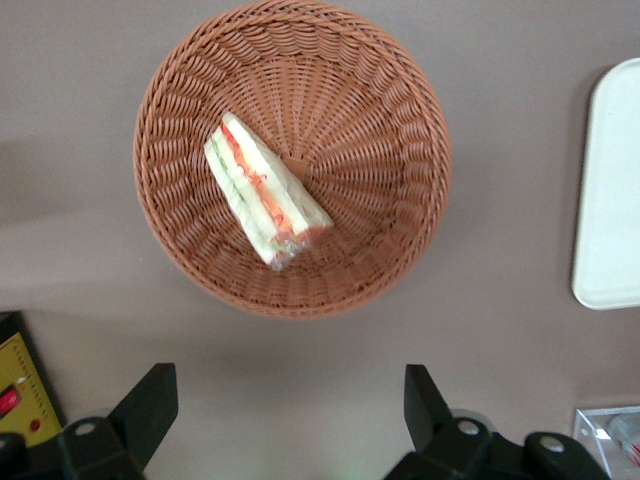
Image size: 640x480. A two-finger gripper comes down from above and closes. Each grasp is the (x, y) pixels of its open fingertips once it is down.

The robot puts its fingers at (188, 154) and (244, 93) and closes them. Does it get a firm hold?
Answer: No

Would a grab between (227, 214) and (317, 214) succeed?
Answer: No

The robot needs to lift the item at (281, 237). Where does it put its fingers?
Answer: [[234, 237], [301, 174]]

